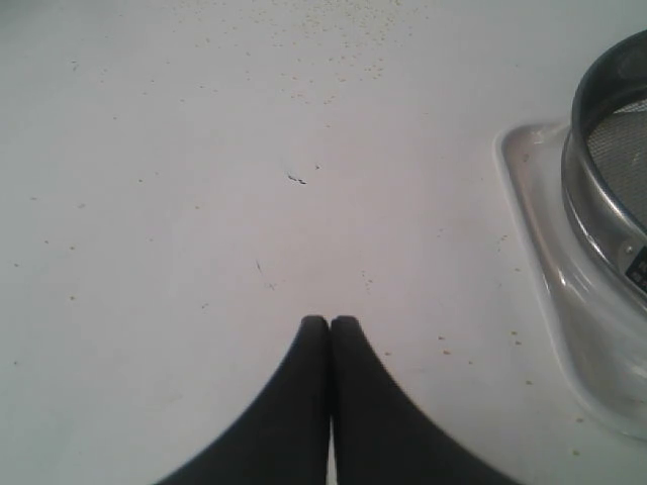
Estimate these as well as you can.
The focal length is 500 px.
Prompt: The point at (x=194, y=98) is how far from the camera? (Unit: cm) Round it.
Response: Approximately 39 centimeters.

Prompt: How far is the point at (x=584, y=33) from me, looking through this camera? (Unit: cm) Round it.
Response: Approximately 40 centimeters.

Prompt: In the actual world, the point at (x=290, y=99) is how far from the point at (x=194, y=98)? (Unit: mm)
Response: Approximately 76 millimeters.

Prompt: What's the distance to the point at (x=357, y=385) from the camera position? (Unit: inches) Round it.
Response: Approximately 3 inches.

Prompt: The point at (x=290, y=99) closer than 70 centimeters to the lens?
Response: Yep.

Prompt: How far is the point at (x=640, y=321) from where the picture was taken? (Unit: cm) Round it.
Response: Approximately 23 centimeters.

